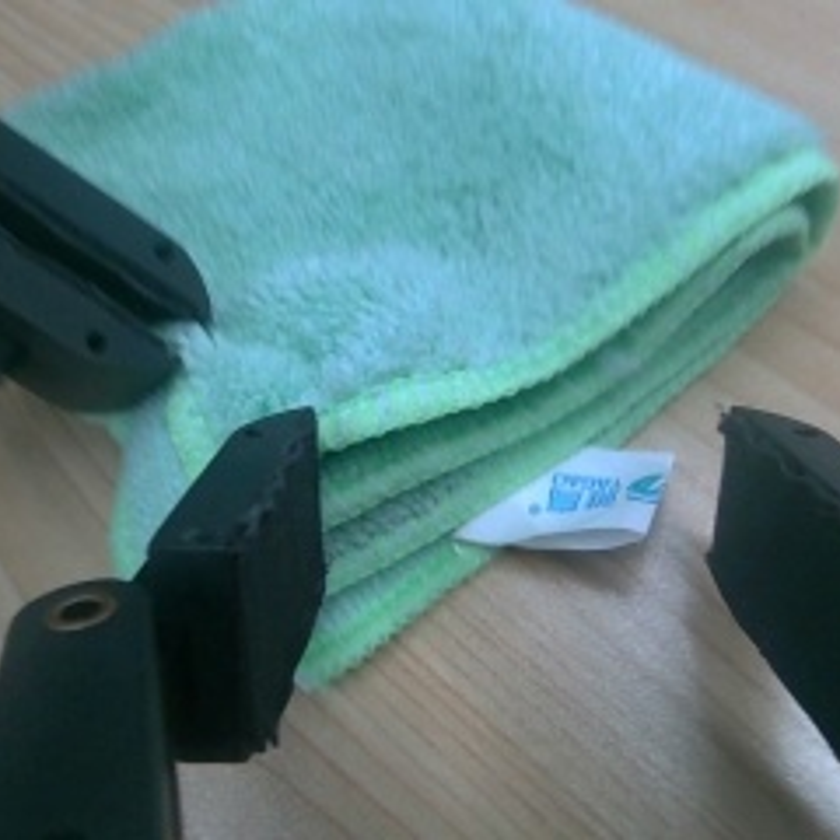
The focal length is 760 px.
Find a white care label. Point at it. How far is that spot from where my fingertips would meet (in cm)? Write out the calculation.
Where the fingertips would meet: pixel (514, 463), depth ≈ 11.2 cm
White care label: pixel (586, 509), depth ≈ 11.7 cm
Forward = object depth - fingertip depth = 11.7 - 11.2 = 0.5 cm
Right of the fingertips ≈ 1.2 cm
Down from the fingertips ≈ 0.7 cm
Straight-line distance = √(forward² + right² + down²) = √(0.5² + 1.2² + 0.7²) = 1.5 cm
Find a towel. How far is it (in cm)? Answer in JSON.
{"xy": [495, 211], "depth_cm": 12.9}
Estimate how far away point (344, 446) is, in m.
0.108
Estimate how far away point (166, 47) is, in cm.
16.1
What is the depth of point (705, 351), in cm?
13.1
